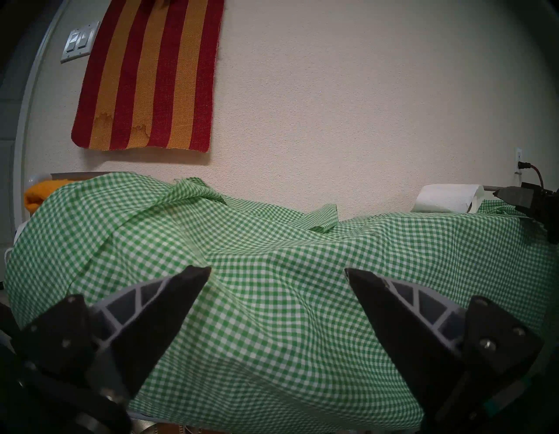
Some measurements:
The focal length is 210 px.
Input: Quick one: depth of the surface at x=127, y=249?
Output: 138 millimetres
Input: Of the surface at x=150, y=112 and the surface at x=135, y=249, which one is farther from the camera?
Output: The surface at x=150, y=112
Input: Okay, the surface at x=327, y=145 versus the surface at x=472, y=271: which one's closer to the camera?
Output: The surface at x=472, y=271
